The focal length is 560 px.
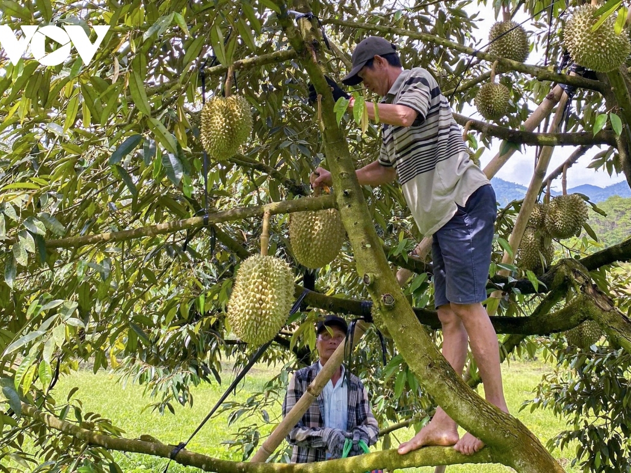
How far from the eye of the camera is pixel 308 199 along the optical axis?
5.21ft

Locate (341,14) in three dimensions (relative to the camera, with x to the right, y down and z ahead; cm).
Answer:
(15, -127, 321)

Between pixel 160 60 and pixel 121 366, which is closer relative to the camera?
pixel 160 60

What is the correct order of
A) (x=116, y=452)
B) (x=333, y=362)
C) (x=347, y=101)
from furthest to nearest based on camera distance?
(x=116, y=452) > (x=333, y=362) > (x=347, y=101)

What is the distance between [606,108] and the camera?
2.39m

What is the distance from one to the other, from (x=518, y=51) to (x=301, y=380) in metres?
2.18

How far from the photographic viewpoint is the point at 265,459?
2371 millimetres

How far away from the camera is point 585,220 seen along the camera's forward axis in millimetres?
2993

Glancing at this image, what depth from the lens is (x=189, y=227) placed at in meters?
1.63

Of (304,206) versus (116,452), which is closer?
(304,206)

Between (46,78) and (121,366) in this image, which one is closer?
(46,78)

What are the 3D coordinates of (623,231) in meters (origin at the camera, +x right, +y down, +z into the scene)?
(6.89, -0.12, 12.42)

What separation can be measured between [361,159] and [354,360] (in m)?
1.67

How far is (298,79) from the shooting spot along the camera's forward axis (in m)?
2.88

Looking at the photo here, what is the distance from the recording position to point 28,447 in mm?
6328

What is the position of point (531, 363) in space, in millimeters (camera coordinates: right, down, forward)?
(5087, 2988, 13122)

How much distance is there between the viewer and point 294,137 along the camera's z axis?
262 cm

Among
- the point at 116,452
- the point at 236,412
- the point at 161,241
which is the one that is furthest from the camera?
the point at 116,452

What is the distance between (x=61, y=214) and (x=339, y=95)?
1171mm

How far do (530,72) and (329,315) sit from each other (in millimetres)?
1732

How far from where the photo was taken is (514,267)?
2.20m

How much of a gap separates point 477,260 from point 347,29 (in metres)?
1.98

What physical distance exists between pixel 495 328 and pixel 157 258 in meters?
1.57
